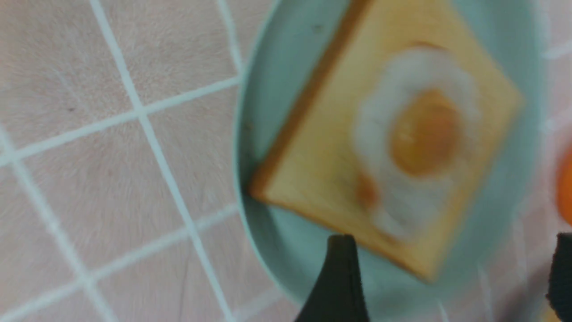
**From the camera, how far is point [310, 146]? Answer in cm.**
16.4 cm

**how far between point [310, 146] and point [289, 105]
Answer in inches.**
1.0 in

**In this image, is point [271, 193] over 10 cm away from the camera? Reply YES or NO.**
YES

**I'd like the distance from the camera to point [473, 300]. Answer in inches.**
11.6 in

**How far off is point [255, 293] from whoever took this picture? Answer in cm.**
19.3 cm

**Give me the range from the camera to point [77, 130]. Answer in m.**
0.141 m

